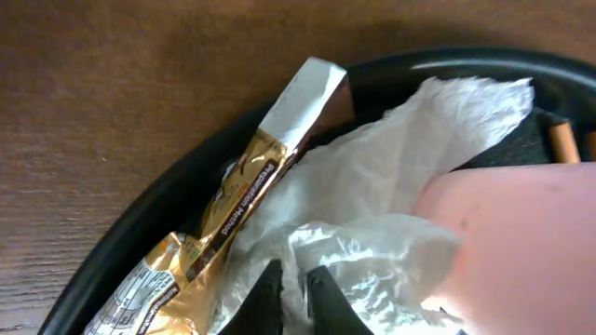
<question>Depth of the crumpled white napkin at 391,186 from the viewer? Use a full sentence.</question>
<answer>The estimated depth of the crumpled white napkin at 391,186 from the camera is 4 inches.</answer>
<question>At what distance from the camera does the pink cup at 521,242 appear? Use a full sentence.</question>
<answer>In camera coordinates, the pink cup at 521,242 has a depth of 3 inches.</answer>
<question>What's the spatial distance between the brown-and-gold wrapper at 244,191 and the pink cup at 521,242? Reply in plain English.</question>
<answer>Straight-line distance, the brown-and-gold wrapper at 244,191 to the pink cup at 521,242: 3 inches.</answer>
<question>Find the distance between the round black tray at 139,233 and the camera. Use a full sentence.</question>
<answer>The round black tray at 139,233 appears at a camera distance of 4 inches.</answer>
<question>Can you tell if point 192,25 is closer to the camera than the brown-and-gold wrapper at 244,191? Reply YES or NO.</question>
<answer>NO</answer>
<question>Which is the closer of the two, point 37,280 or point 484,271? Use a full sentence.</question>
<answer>Of point 37,280 and point 484,271, the lower depth value goes to point 484,271.</answer>
